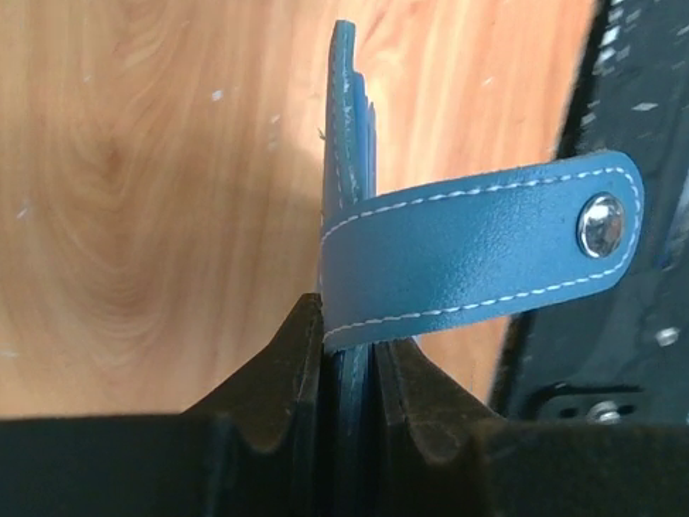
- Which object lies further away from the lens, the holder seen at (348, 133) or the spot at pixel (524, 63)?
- The spot at pixel (524, 63) is deeper.
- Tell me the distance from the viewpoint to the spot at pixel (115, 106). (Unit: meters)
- The camera is 0.201m from the spot at pixel (115, 106).
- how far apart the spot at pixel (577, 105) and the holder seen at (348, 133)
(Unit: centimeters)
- The distance is about 16.8cm.
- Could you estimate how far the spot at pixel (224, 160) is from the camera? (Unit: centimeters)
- About 21.6cm from the camera.
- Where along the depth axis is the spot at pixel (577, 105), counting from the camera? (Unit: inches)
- 9.7in from the camera.
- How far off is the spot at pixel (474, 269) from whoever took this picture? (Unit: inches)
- Close to 3.4in.
